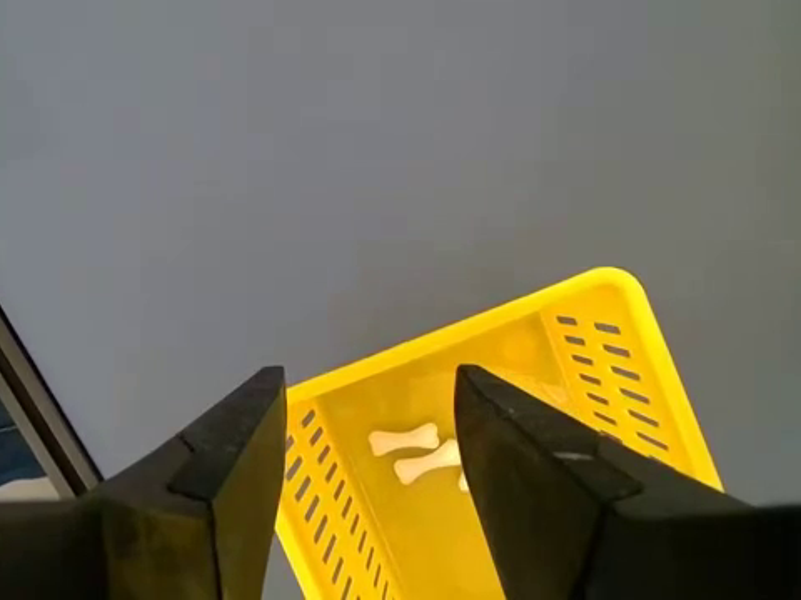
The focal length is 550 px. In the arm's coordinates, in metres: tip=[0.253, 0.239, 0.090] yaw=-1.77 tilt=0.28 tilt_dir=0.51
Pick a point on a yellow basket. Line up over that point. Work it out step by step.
Yellow basket: pixel (381, 535)
Going straight down, the gripper lands at: (391, 350)
Gap right in the picture: about -0.005 m
Gap up in the picture: about -0.088 m
Picture right, in the arm's axes = (cos(yaw), sin(yaw)) = (cos(-1.77), sin(-1.77)) = (-0.198, -0.980)
Picture up, in the arm's axes = (-sin(yaw), cos(yaw)) = (0.980, -0.198)
Move = gap right * picture right + gap up * picture up = -0.005 * (-0.198, -0.980) + (-0.088) * (0.980, -0.198) = (-0.085, 0.022) m
New position = tip + move = (0.253, 0.239) + (-0.085, 0.022) = (0.168, 0.261) m
Length of the move = sqrt((-0.085)^2 + 0.022^2) = 0.088 m
Lined up to begin with (within 0.02 m)? 0.088 >= 0.02, so no
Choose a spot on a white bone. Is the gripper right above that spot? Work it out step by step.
White bone: pixel (421, 439)
Going straight down, the gripper lands at: (391, 350)
Gap right in the picture: about 0.009 m
Gap up in the picture: about -0.046 m
Picture right, in the arm's axes = (cos(yaw), sin(yaw)) = (cos(-1.77), sin(-1.77)) = (-0.198, -0.980)
Picture up, in the arm's axes = (-sin(yaw), cos(yaw)) = (0.980, -0.198)
Move = gap right * picture right + gap up * picture up = 0.009 * (-0.198, -0.980) + (-0.046) * (0.980, -0.198) = (-0.047, 0.000) m
New position = tip + move = (0.253, 0.239) + (-0.047, 0.000) = (0.206, 0.239) m
Length of the move = sqrt((-0.047)^2 + 0.000^2) = 0.047 m
Lined up (within 0.02 m)? 0.047 >= 0.02, so no
